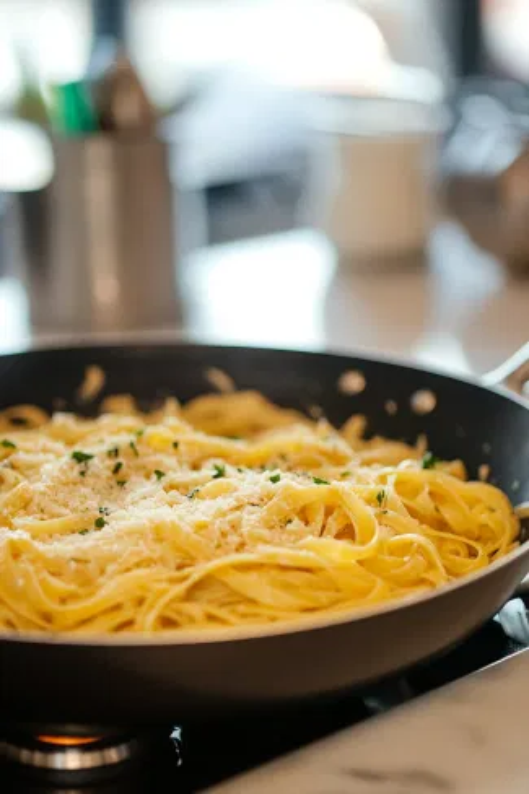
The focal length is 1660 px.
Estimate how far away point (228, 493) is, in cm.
102.1
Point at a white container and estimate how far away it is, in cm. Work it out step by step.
Position in the image: (375, 178)
Edges: (371, 264), (380, 100)
Size in pixels = sqrt((380 - 371)**2 + (264 - 100)**2) = 164 px
Real size ~ 16.4 cm
Distance from the camera = focal length * real size / size in pixels = 1660 * 16.4 / 164 = 166.0 cm
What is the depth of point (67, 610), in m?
0.937
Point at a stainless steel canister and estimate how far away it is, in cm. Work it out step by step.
Position in the image: (101, 238)
Edges: (91, 331), (109, 135)
Size in pixels = sqrt((109 - 91)**2 + (331 - 135)**2) = 197 px
Real size ~ 17.1 cm
Distance from the camera = focal length * real size / size in pixels = 1660 * 17.1 / 197 = 144.1 cm
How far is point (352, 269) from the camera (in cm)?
167.7
